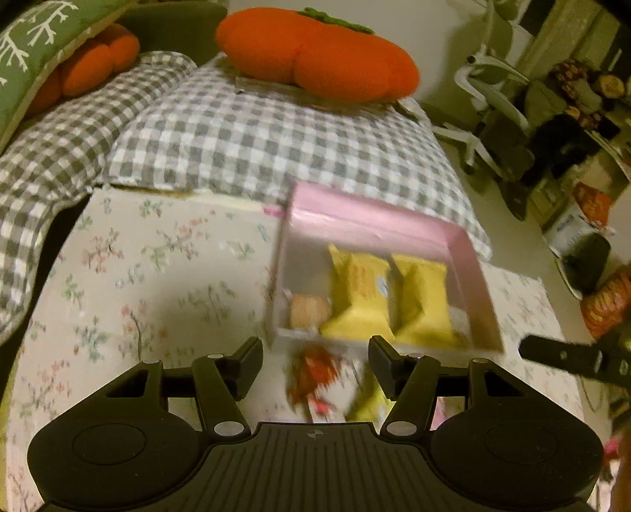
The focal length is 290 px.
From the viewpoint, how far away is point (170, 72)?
42.3 cm

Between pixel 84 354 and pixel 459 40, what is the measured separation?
231.2 cm

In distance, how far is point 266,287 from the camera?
291 millimetres

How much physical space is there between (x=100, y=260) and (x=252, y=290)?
0.545 feet

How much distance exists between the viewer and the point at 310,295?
0.30 m

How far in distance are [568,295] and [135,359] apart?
170.3cm

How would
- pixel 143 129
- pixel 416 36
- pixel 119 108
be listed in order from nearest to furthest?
1. pixel 143 129
2. pixel 119 108
3. pixel 416 36

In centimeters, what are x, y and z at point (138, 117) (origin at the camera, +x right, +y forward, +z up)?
(-24.1, 30.5, 20.9)

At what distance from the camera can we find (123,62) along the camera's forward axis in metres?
0.34

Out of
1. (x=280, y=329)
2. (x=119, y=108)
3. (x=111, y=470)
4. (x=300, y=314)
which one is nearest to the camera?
(x=111, y=470)

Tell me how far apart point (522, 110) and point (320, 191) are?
1.57m

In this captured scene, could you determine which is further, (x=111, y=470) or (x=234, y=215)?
(x=234, y=215)

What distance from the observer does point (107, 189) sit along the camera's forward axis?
28.1 cm

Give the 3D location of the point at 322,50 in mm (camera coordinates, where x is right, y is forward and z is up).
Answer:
(7, 314, 298)

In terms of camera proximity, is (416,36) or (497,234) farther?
(416,36)

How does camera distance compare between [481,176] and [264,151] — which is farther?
[481,176]

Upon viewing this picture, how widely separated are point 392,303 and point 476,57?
151.8 centimetres

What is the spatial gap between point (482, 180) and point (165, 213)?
1704mm

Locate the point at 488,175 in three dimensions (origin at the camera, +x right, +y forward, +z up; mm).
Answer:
(1075, 1545, 601)

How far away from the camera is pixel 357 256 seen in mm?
287

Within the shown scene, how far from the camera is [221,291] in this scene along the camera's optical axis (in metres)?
0.27

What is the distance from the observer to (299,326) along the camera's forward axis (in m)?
0.25

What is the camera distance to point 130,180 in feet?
0.95
